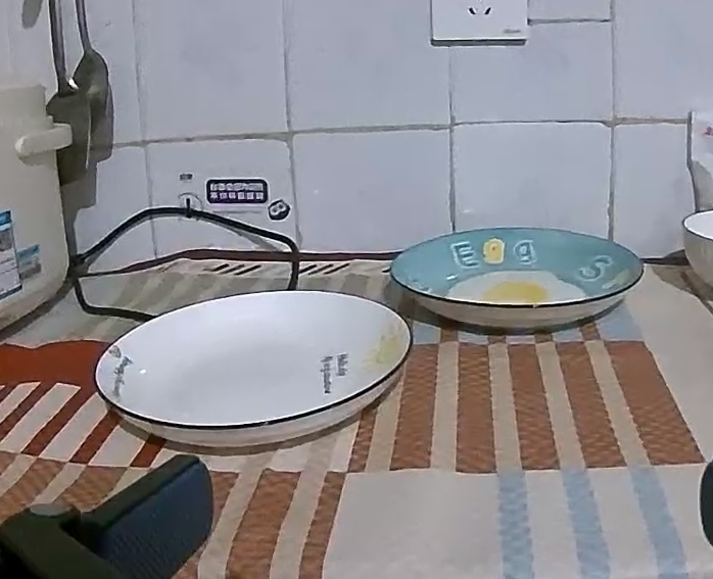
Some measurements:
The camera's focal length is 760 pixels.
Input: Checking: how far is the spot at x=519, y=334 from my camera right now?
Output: 21.3 in.
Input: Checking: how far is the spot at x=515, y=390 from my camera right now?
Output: 18.2 in.
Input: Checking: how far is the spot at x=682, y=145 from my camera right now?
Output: 26.3 in.
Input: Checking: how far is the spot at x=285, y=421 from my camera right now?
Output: 15.3 in.
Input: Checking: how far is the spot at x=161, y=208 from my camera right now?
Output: 30.0 in.
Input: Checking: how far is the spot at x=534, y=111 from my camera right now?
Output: 26.8 in.
